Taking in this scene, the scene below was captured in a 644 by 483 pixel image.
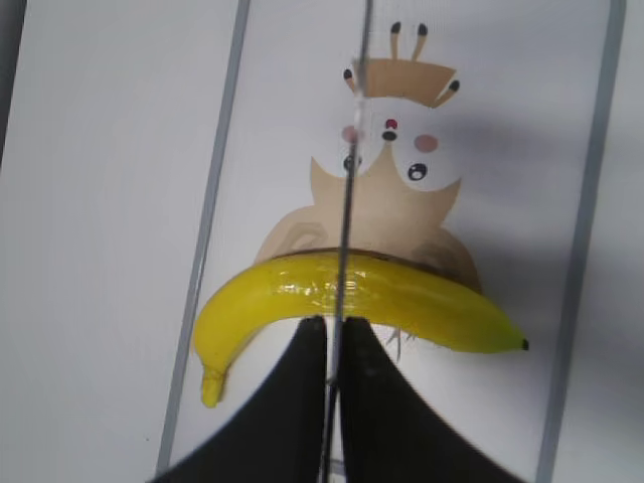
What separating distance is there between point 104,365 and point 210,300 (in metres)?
0.11

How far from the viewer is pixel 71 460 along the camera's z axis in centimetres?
35.2

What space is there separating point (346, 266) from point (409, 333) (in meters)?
0.05

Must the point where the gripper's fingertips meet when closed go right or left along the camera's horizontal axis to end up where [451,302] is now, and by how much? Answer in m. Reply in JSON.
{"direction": "right", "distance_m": 0.063}

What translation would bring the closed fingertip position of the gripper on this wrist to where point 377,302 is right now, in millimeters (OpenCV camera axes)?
(27, 6, 142)

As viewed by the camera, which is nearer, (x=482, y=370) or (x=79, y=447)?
(x=482, y=370)

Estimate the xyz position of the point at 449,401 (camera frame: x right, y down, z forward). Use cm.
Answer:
(7.2, 10.1, 28.2)

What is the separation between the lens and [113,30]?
35.9cm

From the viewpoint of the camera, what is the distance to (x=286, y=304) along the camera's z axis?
0.28m

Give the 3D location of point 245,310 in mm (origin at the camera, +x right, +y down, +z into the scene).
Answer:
(-44, 49, 283)

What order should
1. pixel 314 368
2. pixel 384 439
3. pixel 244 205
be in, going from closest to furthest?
pixel 384 439, pixel 314 368, pixel 244 205

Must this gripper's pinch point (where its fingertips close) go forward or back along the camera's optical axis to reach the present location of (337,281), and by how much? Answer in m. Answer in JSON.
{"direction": "forward", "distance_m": 0.147}

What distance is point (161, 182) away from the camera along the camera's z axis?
13.49 inches

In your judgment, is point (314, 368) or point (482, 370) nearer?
point (314, 368)

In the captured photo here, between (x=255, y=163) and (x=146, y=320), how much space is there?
0.13 meters

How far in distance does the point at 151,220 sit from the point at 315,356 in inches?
10.78

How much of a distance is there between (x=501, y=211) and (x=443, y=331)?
0.08 m

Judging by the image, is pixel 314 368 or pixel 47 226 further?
pixel 47 226

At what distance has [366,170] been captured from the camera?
11.79 inches

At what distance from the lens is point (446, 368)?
28.3 centimetres

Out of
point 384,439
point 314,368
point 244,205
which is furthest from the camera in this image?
point 244,205

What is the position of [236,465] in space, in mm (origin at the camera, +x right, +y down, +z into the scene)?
(-11, 31, 64)

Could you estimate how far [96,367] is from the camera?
13.78 inches

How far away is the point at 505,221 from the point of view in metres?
0.28

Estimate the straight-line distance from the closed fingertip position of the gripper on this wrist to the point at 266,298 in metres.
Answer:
0.16

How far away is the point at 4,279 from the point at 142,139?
6.05 inches

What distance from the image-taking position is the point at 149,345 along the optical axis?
33.9 cm
